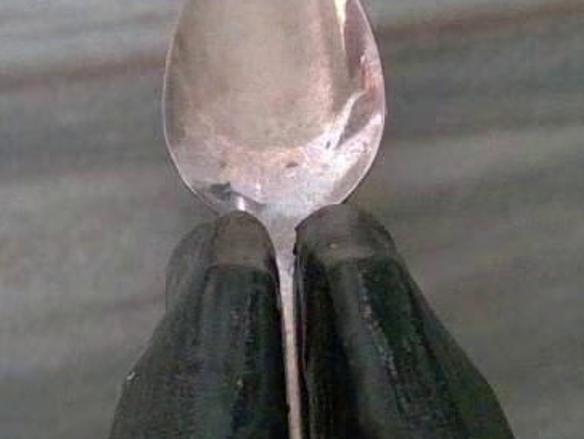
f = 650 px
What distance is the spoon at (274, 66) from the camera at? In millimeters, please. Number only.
122
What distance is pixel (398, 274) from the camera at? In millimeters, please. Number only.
79
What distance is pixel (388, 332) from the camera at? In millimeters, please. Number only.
69
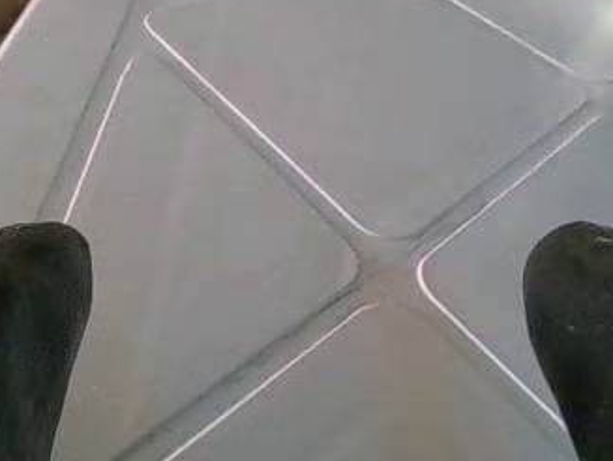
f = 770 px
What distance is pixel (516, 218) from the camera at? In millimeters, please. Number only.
168
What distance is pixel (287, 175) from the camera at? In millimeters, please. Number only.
164
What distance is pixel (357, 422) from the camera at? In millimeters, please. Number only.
121
